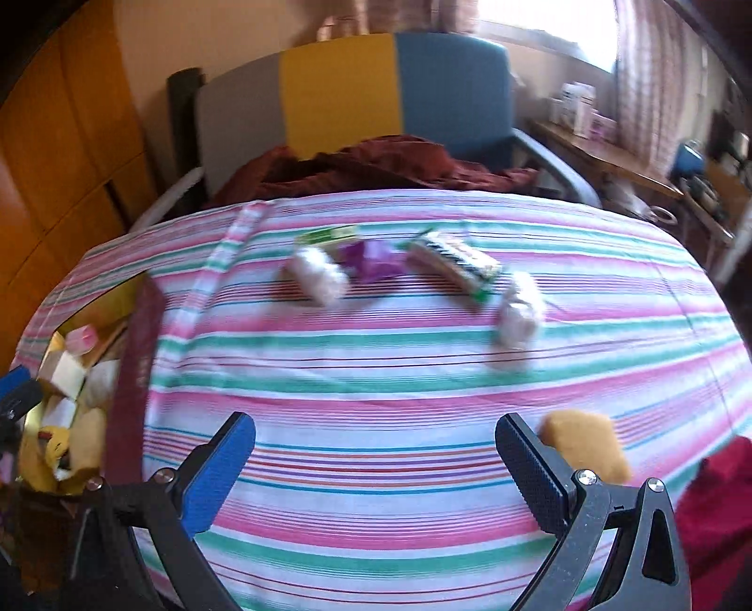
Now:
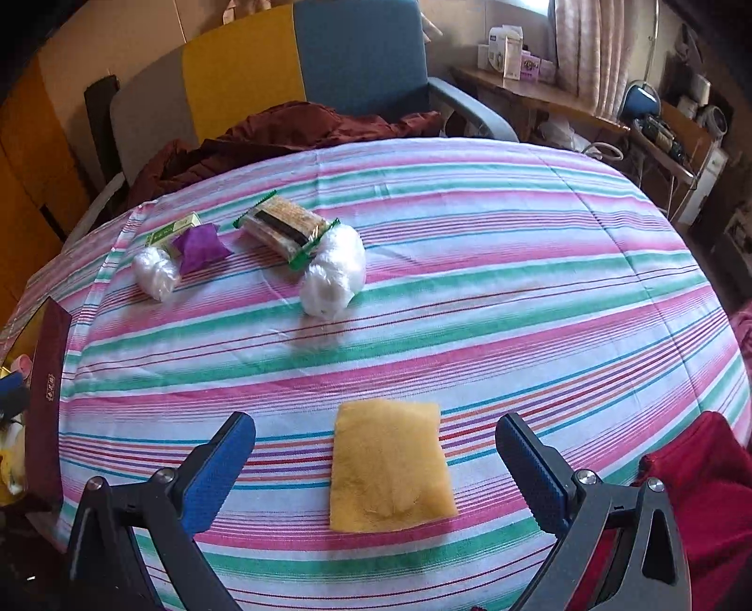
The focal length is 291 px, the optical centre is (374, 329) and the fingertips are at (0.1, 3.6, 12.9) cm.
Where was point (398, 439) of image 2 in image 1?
[593, 440]
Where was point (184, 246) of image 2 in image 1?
[360, 256]
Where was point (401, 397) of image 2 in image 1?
[581, 409]
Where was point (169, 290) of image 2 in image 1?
[336, 296]
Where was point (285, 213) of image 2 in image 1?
[458, 248]
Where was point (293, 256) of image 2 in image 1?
[476, 290]
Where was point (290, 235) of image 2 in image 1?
[470, 270]
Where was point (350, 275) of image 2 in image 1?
[538, 315]
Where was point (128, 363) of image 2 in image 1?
[283, 363]
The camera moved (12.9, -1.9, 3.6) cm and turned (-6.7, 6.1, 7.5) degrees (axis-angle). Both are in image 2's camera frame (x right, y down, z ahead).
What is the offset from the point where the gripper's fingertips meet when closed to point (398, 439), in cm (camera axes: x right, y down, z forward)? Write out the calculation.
Same point in image 1: (593, 440)
Lens distortion: too large to triangulate
Depth by eye ≈ 13.1 cm
Right of the camera ≈ 1.1 cm
Down from the camera ≈ 5.2 cm
From the fingertips = (right, down, depth) - fingertips = (1.1, 5.2, 13.1) - (0.1, 3.6, 12.9) = (1.0, 1.6, 0.2) cm
Between the fingers? maybe
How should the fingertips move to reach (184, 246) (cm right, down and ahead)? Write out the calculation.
Same point in image 1: (360, 256)
Lens distortion: too large to triangulate
Depth by eye ≈ 22.2 cm
Right of the camera ≈ -17.9 cm
Down from the camera ≈ -7.8 cm
From the fingertips = (right, down, depth) - fingertips = (-17.9, -7.8, 22.2) - (0.1, 3.6, 12.9) = (-18.0, -11.4, 9.3) cm
Between the fingers? no
